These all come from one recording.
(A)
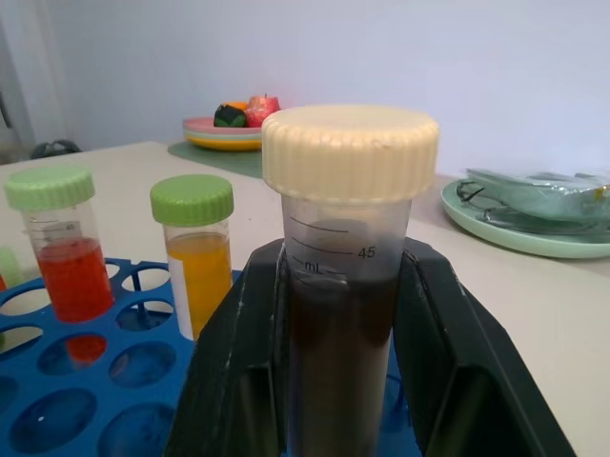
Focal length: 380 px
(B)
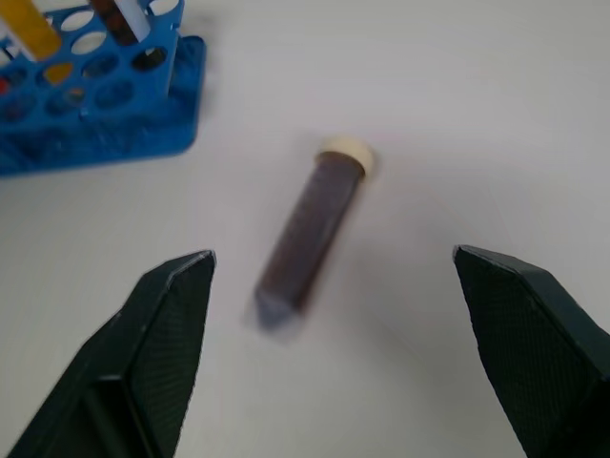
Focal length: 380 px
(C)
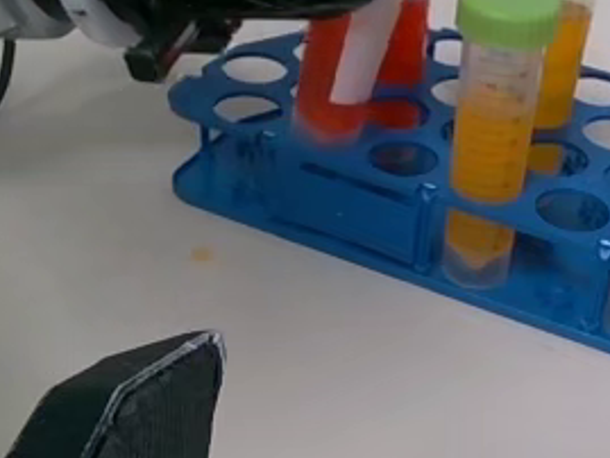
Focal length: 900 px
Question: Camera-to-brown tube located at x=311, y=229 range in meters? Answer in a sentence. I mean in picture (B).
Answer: The camera is separated from the brown tube located at x=311, y=229 by 0.197 m.

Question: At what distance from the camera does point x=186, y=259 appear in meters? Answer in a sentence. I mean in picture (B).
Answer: The distance between the lens and point x=186, y=259 is 0.087 m.

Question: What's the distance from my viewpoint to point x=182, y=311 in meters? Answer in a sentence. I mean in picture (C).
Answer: The range from the camera to point x=182, y=311 is 0.352 m.

